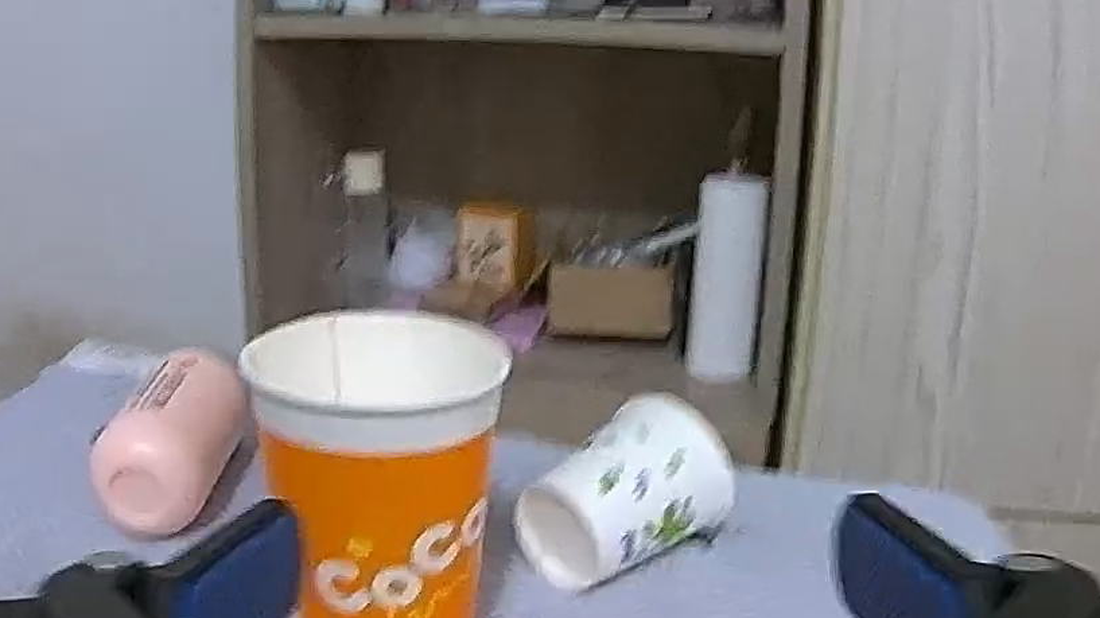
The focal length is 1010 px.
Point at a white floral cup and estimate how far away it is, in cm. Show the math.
Position in the image: (626, 493)
Edges: (543, 577), (715, 428)
Size in pixels = √((715 - 543)² + (577 - 428)²) = 228 px
True size ≈ 10.5 cm
Distance from the camera = focal length × true size / size in pixels = 1010 × 10.5 / 228 = 46.5 cm
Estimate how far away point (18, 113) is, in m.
1.331
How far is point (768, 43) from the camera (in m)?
0.776
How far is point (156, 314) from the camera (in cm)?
137.7
